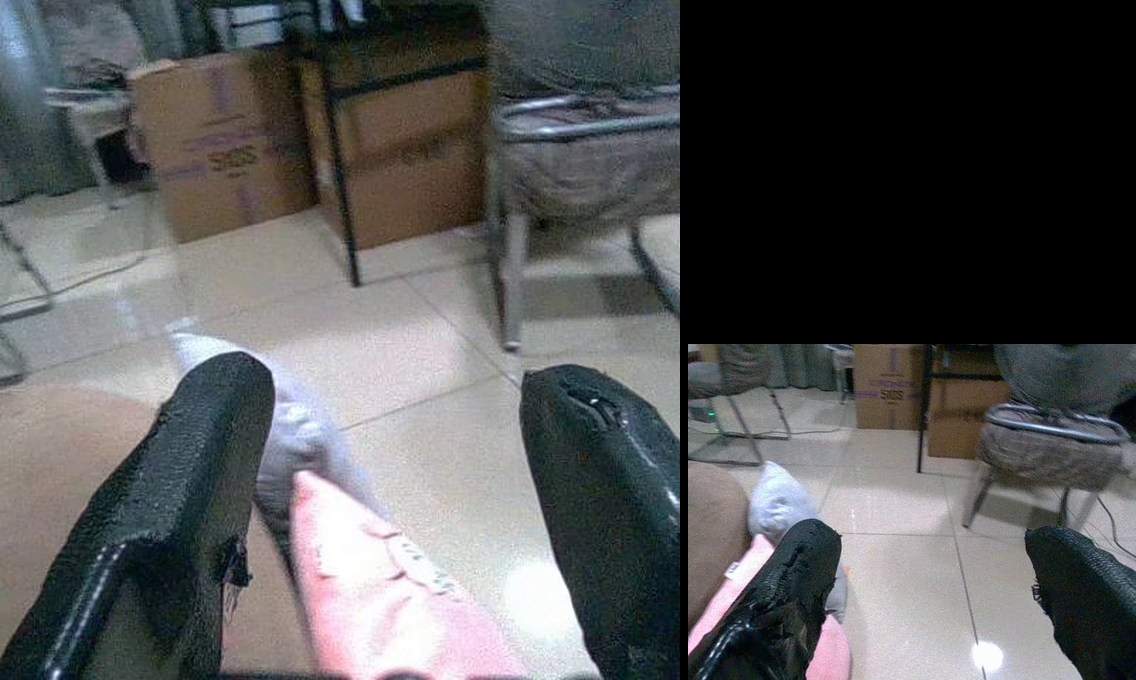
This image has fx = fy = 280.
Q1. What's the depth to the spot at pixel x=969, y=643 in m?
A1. 0.757 metres

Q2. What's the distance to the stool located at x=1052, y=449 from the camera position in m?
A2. 0.822 metres

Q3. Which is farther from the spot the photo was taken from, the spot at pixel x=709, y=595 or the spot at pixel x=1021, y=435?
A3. the spot at pixel x=1021, y=435

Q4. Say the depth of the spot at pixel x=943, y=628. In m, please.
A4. 0.789 metres

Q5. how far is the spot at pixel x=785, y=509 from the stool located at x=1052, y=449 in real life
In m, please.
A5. 0.728 metres

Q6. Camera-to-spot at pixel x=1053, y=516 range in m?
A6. 1.207 metres

